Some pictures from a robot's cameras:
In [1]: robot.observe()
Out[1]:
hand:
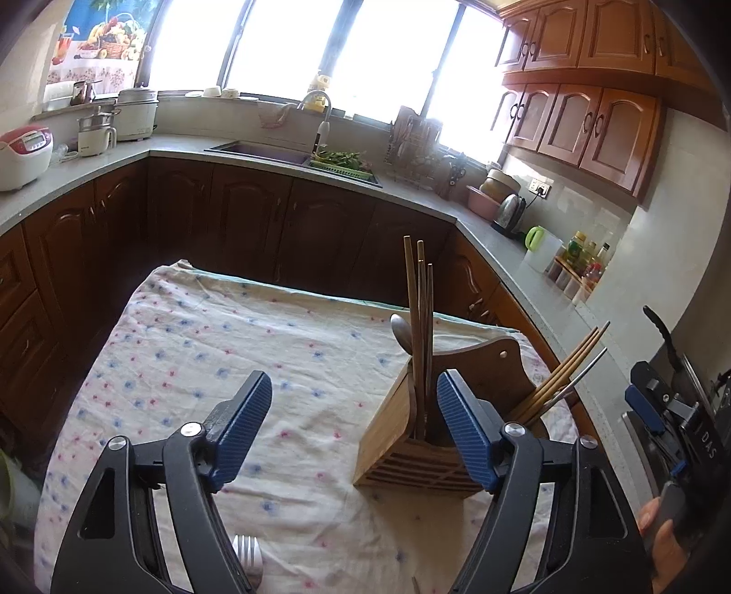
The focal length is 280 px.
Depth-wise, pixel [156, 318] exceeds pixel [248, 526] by 149 mm.
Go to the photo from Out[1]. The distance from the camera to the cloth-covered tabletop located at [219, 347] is 332 mm.
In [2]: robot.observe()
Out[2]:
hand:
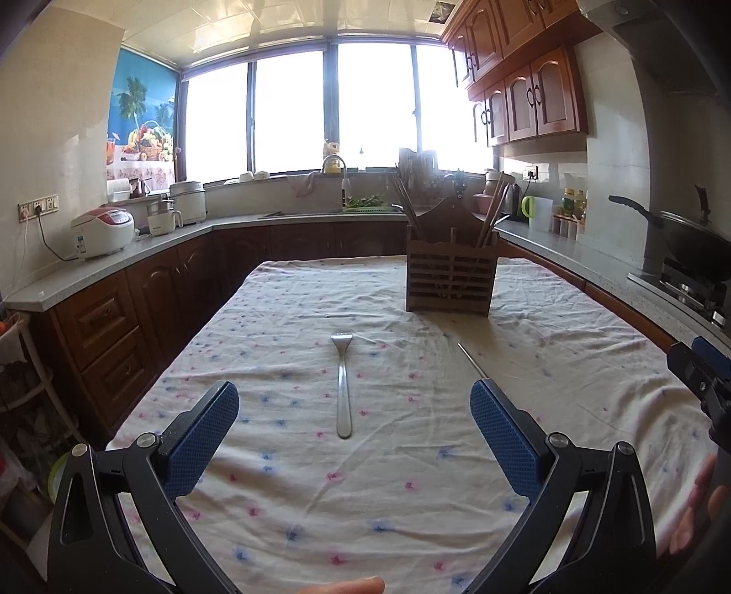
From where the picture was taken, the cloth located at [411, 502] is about 158 mm away.
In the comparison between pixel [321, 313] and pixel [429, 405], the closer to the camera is pixel [429, 405].
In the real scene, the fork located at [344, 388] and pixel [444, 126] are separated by 2235 mm, point to point.
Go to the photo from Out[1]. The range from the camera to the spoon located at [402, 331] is 207 mm.
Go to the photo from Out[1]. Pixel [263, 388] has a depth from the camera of 103 mm.
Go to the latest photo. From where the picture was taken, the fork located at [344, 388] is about 282 mm away.
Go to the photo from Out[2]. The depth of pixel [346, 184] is 1726 mm.
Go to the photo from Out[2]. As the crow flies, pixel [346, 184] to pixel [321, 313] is 1491 mm.
